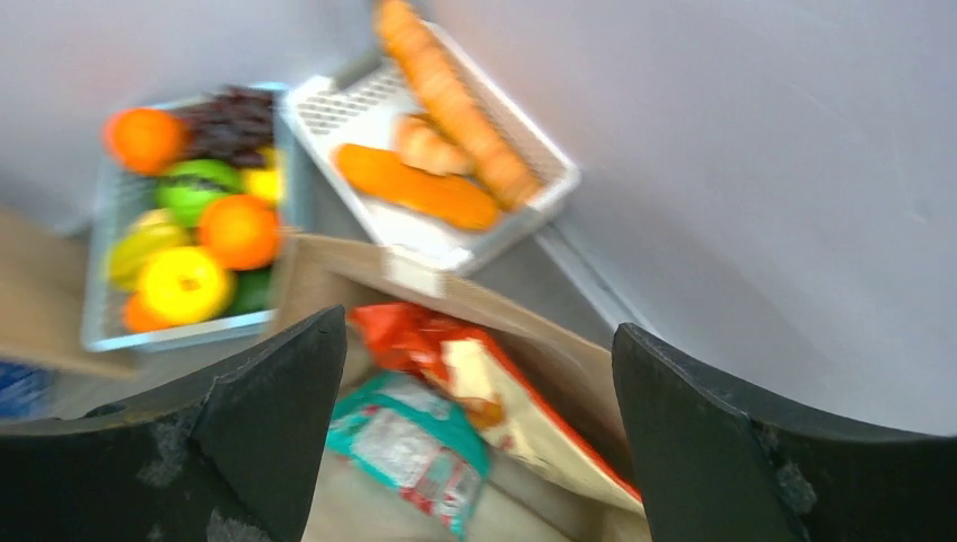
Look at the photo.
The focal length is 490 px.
The gripper is, relative to the teal packet at column 403, row 434 in this image, on the right.
The bag at column 333, row 271 is the target; the vertical direction the teal packet at column 403, row 434 needs to travel in the image is up.
Increasing the gripper's distance from the bag at column 333, row 271 requires a lateral move to the right.
